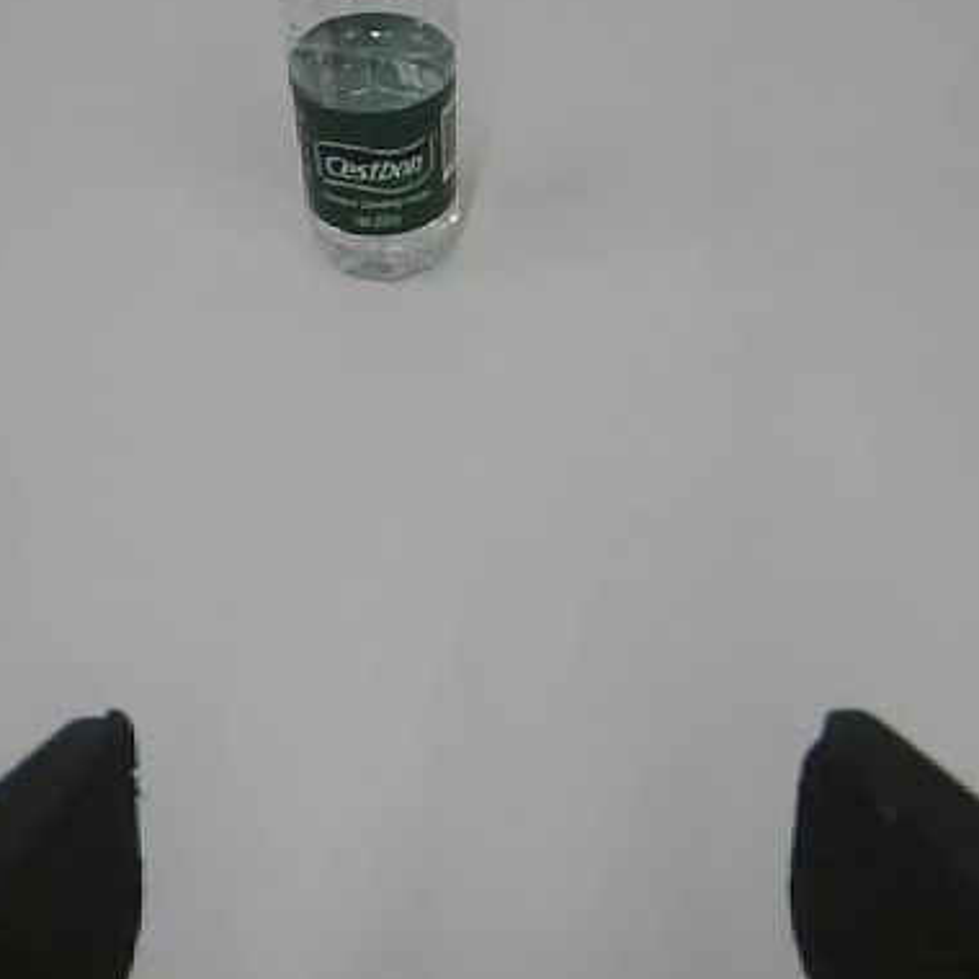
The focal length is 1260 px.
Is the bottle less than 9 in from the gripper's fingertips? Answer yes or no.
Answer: no
